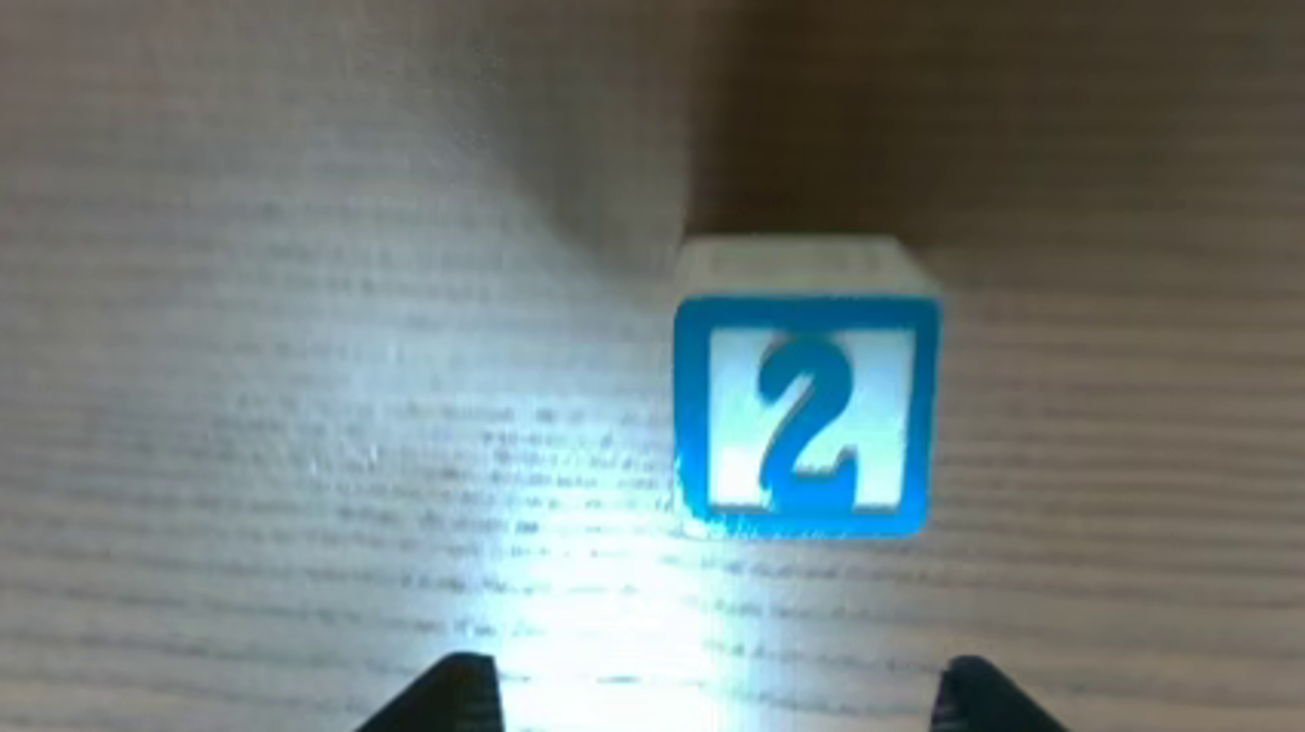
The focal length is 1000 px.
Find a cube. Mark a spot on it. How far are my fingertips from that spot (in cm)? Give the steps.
Where the fingertips would meet: pixel (695, 708), depth ≈ 9.5 cm
Cube: pixel (810, 313), depth ≈ 10.8 cm
Ahead = object depth − fingertip depth = 10.8 − 9.5 = 1.3 cm
Right of the fingertips ≈ 1.2 cm
Down from the fingertips ≈ -3.8 cm
Straight-line distance = √(ahead² + right² + down²) = √(1.3² + 1.2² + (-3.8)²) = 4.2 cm
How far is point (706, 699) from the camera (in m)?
0.160
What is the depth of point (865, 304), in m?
0.107
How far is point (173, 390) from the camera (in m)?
0.144
